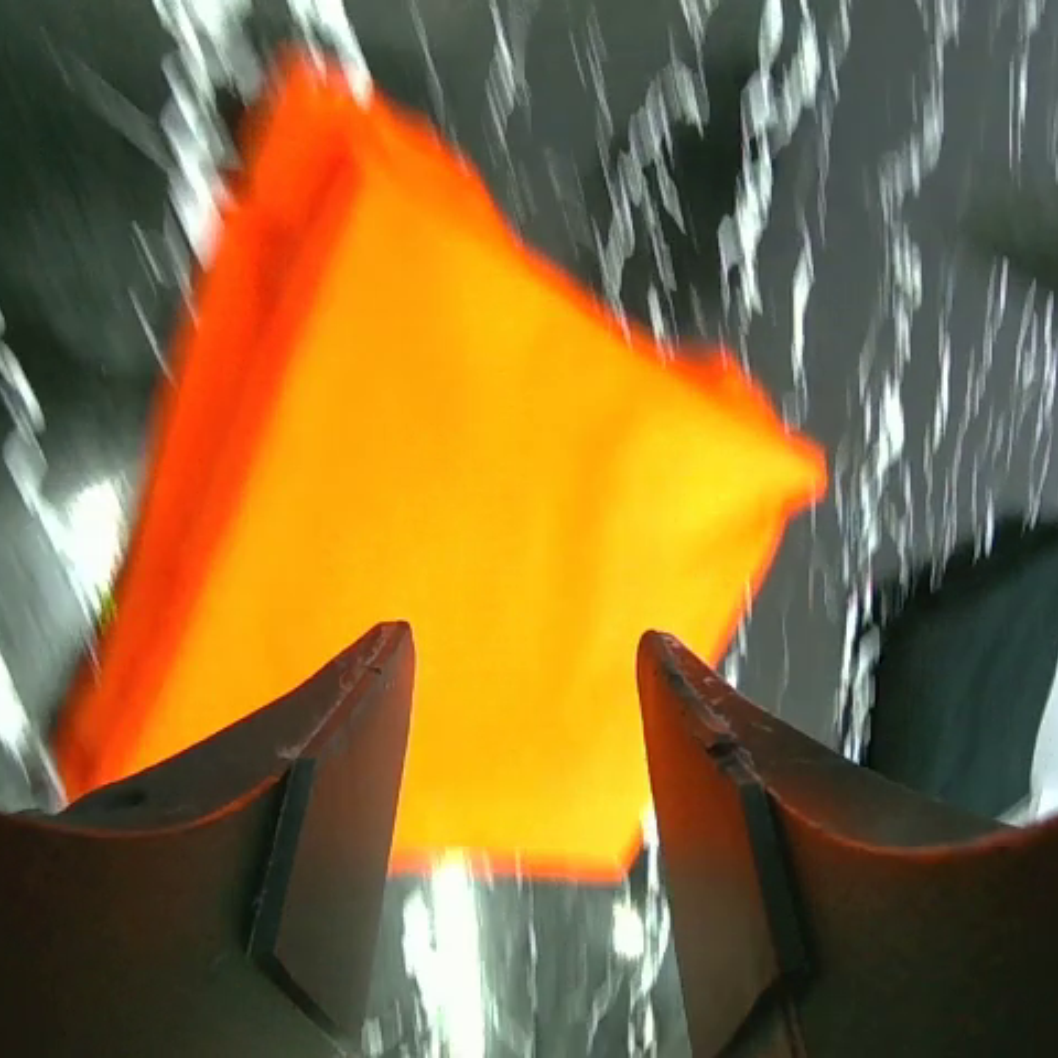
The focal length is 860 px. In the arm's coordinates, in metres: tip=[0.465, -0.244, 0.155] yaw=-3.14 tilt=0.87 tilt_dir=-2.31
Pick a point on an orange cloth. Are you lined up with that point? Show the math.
Orange cloth: at (413, 430)
Where the gripper would land if lowered straight down: (257, 514)
Error right in the picture ≈ 0.045 m
Error up in the picture ≈ 0.021 m
Picture right, in the arm's axes = (cos(yaw), sin(yaw)) = (cos(-3.14), sin(-3.14)) = (-1.000, -0.002)
Picture up, in the arm's axes = (-sin(yaw), cos(yaw)) = (0.002, -1.000)
Move = error right × picture right + error up × picture up = 0.045 × (-1.000, -0.002) + 0.021 × (0.002, -1.000) = (-0.045, -0.021) m
New position = tip + move = (0.465, -0.244) + (-0.045, -0.021) = (0.420, -0.265) m
Distance to move = √((-0.045)² + (-0.021)²) = 0.050 m
Lined up (within 0.02 m)? 0.050 ≥ 0.02, so no
